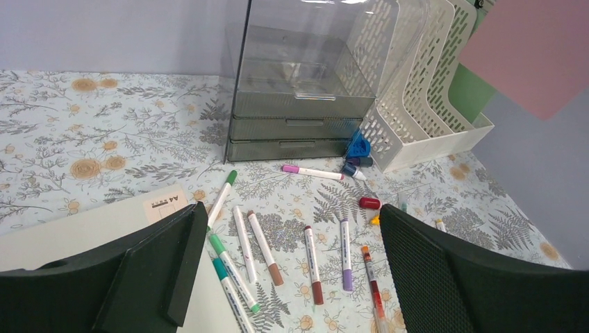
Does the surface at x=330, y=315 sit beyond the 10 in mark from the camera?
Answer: yes
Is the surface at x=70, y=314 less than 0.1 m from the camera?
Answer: yes
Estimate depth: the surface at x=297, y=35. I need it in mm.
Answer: 576 mm
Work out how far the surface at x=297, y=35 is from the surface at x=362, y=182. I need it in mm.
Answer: 318 mm
